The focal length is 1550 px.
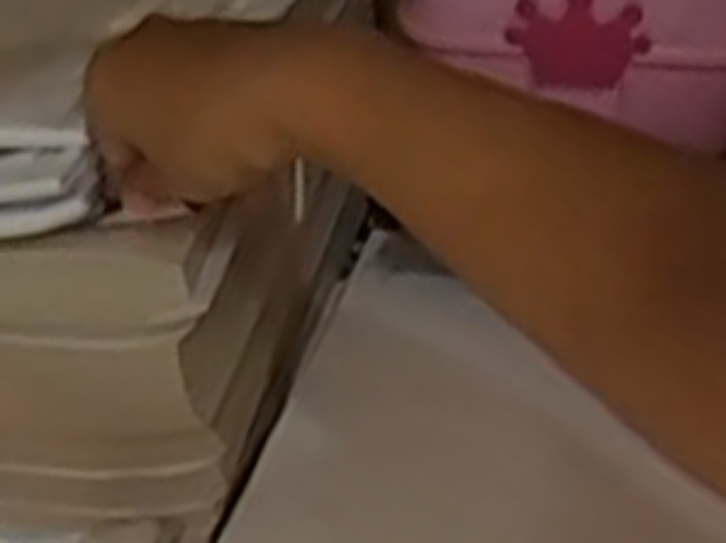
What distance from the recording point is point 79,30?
0.58m

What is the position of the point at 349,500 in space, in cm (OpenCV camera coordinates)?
(-0.5, 9.3, 62.8)

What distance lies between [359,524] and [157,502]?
0.08m

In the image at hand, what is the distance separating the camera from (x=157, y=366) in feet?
1.81

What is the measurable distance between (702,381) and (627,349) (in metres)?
0.02

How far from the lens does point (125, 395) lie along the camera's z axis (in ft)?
1.84

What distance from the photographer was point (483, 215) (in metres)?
0.39

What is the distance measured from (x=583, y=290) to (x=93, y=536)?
0.29m

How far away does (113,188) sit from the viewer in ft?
1.76

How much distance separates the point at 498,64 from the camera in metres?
0.75

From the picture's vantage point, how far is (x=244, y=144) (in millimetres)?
447

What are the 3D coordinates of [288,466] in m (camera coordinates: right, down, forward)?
(-0.031, 0.082, 0.656)

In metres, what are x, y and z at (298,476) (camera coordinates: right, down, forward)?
(-0.027, 0.086, 0.650)

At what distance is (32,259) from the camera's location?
54.5 cm

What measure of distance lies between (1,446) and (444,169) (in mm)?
261

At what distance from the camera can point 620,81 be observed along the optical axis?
0.74 m
